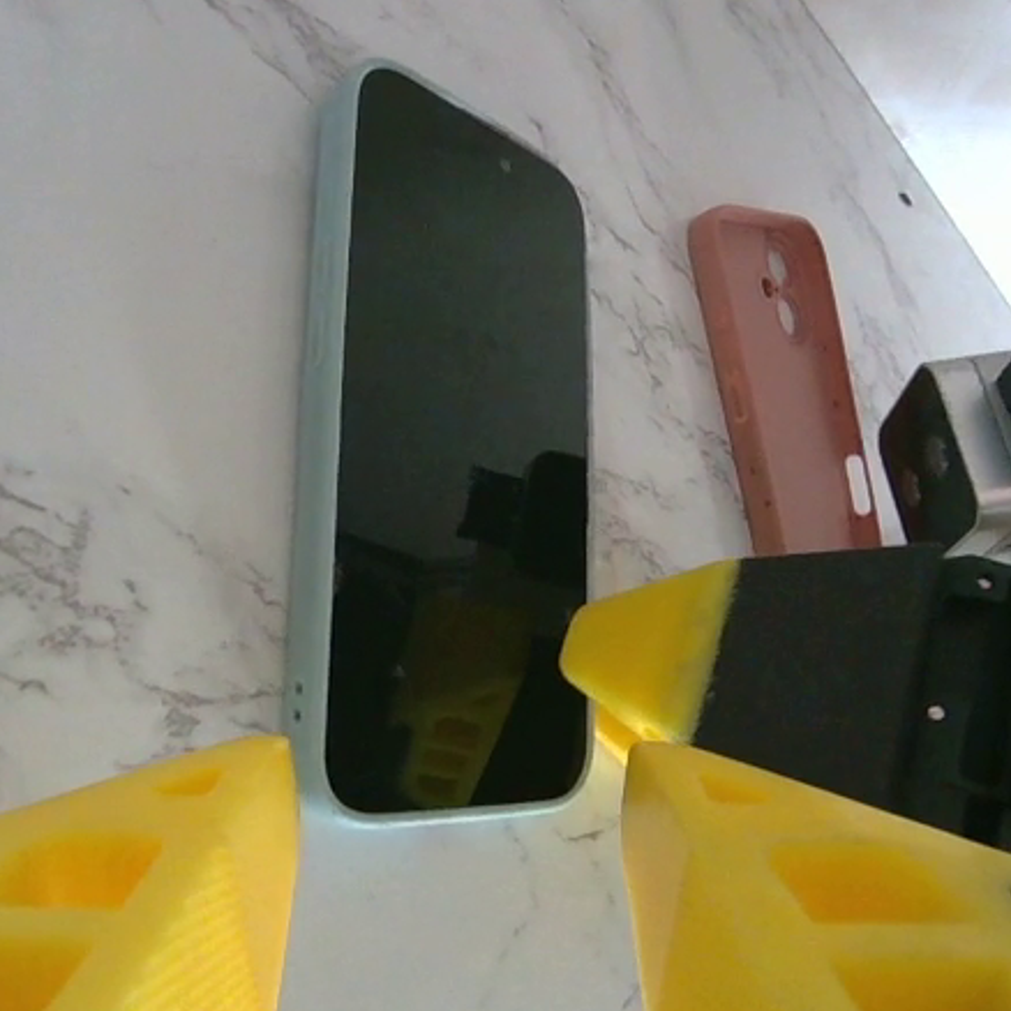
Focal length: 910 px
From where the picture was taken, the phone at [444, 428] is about 18.0 centimetres away.
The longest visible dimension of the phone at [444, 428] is 14.9 centimetres.
